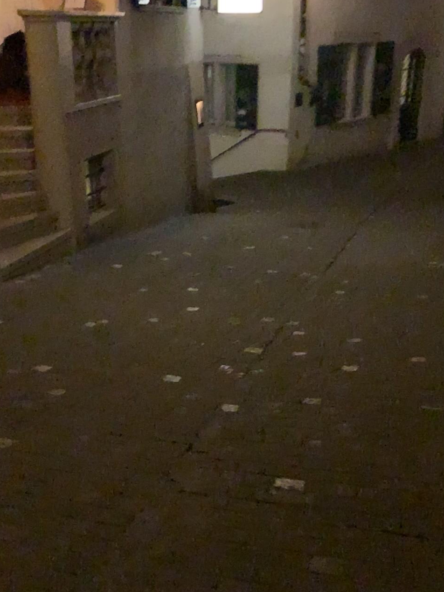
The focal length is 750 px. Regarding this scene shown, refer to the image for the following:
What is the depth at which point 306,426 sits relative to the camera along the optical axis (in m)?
3.60

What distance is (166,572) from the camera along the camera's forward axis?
2.37m

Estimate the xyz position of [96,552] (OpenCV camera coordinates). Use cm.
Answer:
(-42, 86, 247)

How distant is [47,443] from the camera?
10.7ft

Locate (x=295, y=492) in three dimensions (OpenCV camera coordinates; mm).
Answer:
(292, 776, 2932)

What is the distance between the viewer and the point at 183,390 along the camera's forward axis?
401 cm

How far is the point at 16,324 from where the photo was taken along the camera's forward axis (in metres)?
4.95

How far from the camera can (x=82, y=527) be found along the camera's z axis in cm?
262

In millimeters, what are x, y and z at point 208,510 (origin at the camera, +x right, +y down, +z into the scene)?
(-51, 804, 2786)

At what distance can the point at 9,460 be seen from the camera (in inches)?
121

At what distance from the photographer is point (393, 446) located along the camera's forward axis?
336 centimetres

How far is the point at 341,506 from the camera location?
9.26 feet
